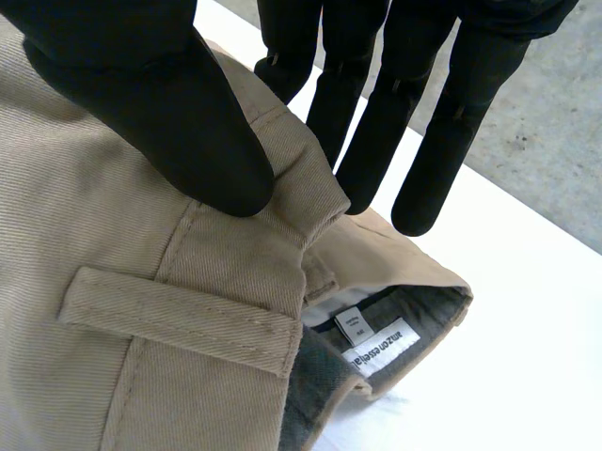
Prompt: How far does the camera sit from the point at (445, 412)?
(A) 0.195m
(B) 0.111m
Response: A

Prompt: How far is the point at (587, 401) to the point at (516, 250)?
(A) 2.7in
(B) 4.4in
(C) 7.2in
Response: C

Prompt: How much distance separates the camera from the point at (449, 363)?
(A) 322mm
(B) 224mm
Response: B

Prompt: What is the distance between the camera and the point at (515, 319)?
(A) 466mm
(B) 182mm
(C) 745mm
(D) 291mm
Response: D

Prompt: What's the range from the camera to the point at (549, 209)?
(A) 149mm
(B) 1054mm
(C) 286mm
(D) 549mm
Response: D

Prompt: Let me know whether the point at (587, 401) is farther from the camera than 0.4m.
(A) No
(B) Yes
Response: A

